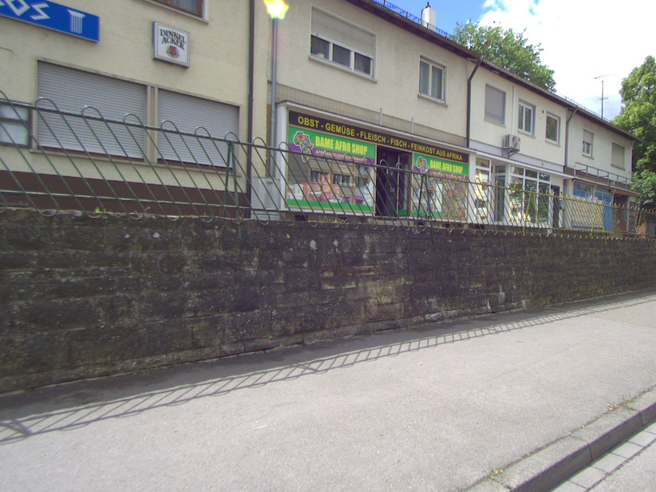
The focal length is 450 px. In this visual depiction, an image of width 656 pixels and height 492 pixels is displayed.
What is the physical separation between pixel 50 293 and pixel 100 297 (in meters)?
0.38

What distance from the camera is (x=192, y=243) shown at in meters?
4.84

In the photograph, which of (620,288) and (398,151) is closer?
(620,288)

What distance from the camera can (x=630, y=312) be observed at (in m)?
8.64

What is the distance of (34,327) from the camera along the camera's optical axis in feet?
13.1

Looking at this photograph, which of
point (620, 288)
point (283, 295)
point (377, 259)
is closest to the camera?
point (283, 295)

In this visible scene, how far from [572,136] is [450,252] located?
1867cm

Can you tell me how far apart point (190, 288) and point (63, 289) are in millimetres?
1106

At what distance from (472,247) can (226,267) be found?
4594mm

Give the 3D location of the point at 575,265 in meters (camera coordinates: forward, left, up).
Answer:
(10.30, -5.84, -0.45)

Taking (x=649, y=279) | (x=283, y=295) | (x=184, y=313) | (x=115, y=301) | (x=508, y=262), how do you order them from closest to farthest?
1. (x=115, y=301)
2. (x=184, y=313)
3. (x=283, y=295)
4. (x=508, y=262)
5. (x=649, y=279)

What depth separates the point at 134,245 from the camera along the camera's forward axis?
177 inches

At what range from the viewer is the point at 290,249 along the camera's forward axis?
5543mm

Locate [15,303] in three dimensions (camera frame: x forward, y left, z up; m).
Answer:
(3.91, 2.53, -0.45)

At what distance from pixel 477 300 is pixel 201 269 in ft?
16.0

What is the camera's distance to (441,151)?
1514cm

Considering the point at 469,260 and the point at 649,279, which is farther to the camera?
the point at 649,279

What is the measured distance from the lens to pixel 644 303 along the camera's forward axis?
9.86 meters

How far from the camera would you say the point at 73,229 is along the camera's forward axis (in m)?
4.21

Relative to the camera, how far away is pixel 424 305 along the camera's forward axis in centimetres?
683

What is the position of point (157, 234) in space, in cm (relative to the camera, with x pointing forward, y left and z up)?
(464, 168, 11)

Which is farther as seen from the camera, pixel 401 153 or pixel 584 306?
pixel 401 153

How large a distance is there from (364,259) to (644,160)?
111 feet
